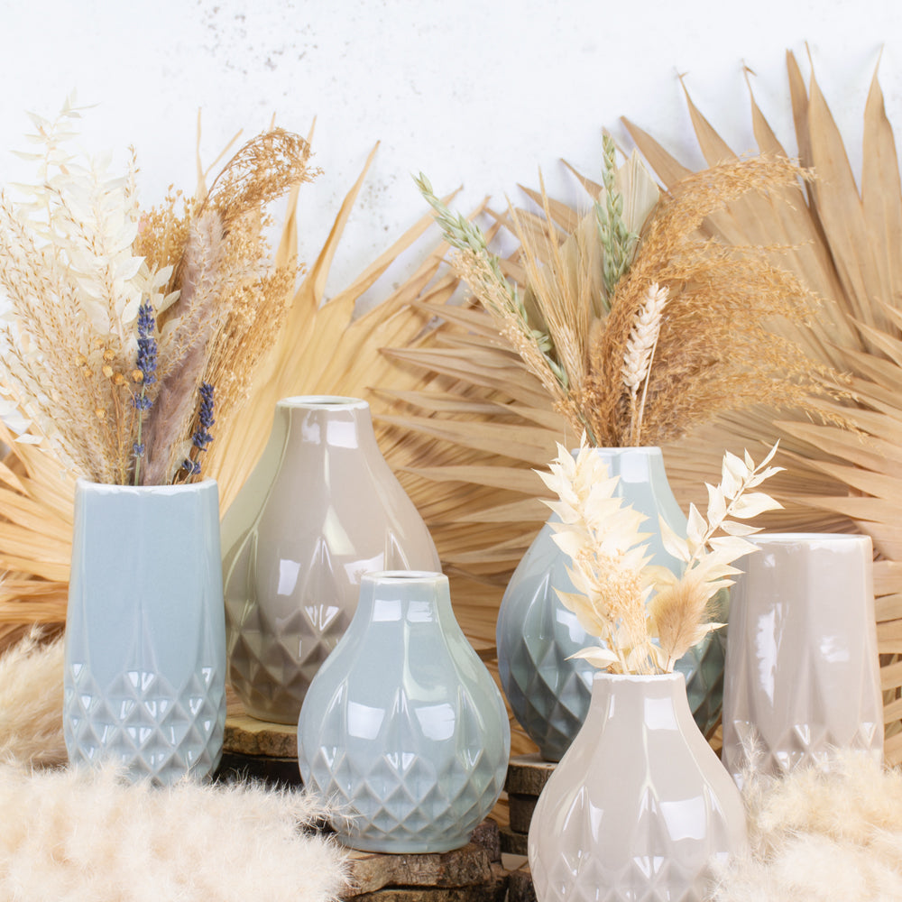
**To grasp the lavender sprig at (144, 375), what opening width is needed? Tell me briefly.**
The span of the lavender sprig at (144, 375) from edge to edge is 9 mm.

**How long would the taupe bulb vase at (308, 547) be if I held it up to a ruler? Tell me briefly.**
The estimate for the length of the taupe bulb vase at (308, 547) is 149 mm.

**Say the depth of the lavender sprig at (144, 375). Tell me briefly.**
The lavender sprig at (144, 375) lies at roughly 606 mm from the camera.

